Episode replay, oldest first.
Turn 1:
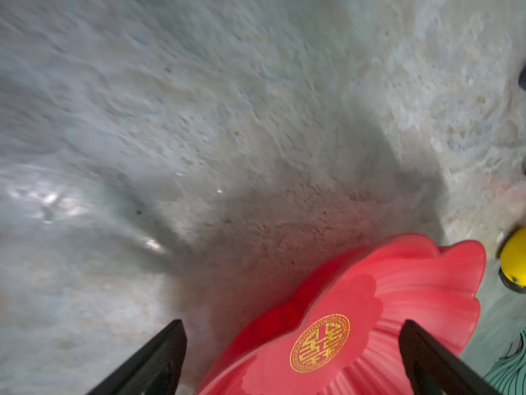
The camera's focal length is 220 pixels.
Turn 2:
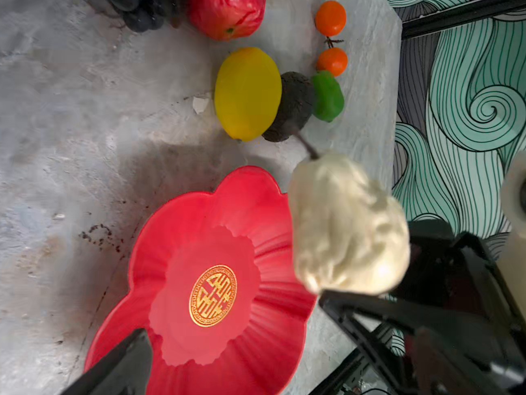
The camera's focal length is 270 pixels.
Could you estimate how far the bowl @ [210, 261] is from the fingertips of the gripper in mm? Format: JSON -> {"answer_mm": 205}
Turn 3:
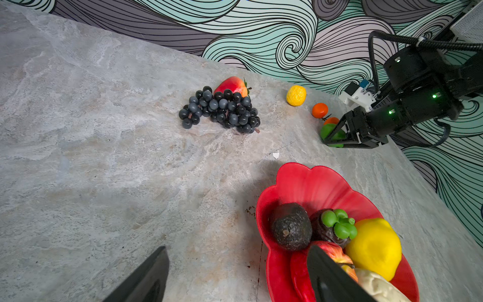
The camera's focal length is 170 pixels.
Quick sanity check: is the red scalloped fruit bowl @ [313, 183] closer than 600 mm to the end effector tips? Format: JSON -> {"answer": true}
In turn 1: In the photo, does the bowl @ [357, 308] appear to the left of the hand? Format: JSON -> {"answer": false}
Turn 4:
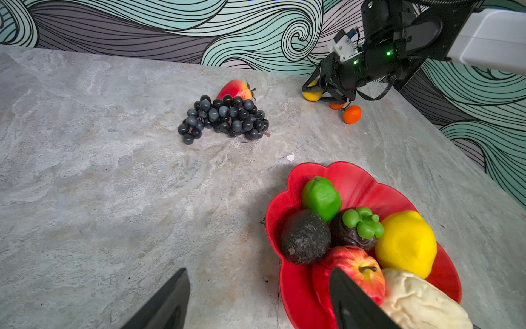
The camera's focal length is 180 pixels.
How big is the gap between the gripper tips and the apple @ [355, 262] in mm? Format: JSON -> {"answer_mm": 153}
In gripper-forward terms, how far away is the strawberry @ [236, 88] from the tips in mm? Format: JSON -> {"answer_mm": 338}
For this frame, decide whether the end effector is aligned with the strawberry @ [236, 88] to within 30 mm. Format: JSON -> {"answer": false}
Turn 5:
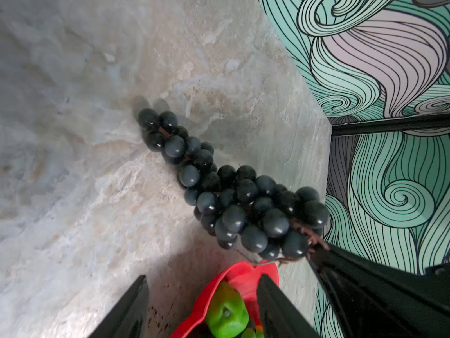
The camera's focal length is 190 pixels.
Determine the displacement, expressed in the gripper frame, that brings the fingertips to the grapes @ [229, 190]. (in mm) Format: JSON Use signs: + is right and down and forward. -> {"right_mm": 24, "down_mm": -3, "forward_mm": 78}
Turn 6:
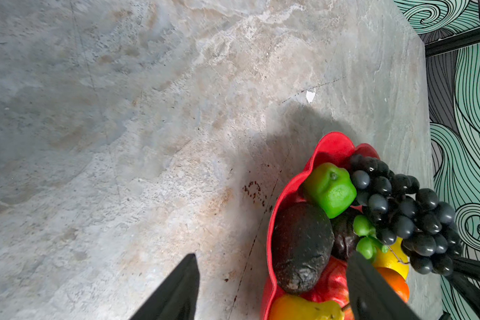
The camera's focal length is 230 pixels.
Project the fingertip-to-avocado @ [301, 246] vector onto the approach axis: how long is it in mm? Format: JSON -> {"answer_mm": 61}
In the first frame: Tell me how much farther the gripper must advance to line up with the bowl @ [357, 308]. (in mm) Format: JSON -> {"answer_mm": 53}
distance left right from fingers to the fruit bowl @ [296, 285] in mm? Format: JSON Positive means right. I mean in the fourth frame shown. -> {"right_mm": 43}
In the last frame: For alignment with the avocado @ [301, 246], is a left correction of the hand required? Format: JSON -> {"answer": false}
